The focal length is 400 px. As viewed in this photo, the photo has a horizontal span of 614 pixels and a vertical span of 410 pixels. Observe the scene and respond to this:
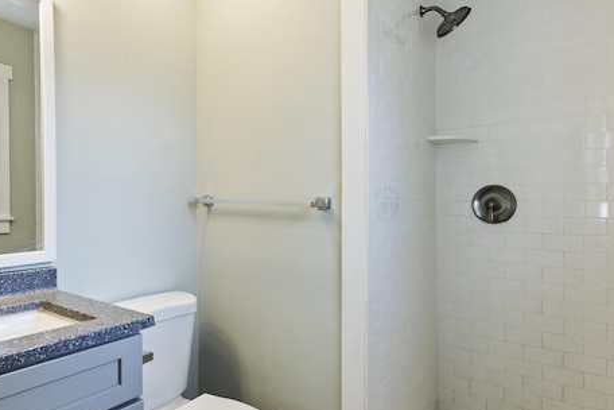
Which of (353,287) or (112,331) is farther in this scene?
(353,287)

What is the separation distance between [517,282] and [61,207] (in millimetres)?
2165

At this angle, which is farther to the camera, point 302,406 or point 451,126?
point 451,126

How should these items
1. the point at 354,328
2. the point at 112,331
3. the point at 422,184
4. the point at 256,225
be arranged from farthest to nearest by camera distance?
the point at 422,184 > the point at 256,225 > the point at 354,328 > the point at 112,331

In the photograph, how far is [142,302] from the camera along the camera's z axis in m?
1.54

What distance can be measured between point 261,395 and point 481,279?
132 cm

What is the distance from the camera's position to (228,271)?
186 cm

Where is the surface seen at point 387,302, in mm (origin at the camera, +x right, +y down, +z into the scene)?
(314, 395, 1669)

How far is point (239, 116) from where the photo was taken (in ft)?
5.96

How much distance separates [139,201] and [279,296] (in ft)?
2.38

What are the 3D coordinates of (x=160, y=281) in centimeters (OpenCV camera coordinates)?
(-67, 35, 176)

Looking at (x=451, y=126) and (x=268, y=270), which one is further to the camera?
(x=451, y=126)

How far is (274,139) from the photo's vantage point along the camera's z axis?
1.72 m

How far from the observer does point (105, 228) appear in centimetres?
154

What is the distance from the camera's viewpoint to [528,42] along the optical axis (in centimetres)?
218

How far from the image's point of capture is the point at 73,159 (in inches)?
56.4

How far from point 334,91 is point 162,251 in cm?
102

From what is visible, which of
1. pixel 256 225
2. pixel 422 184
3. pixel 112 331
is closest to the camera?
pixel 112 331

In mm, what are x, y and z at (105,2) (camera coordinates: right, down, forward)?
(-809, -812, 1545)

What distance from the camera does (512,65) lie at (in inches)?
87.0

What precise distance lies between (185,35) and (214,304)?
130 cm

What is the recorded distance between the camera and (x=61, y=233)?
4.55 ft

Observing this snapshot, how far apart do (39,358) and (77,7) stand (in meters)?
1.28
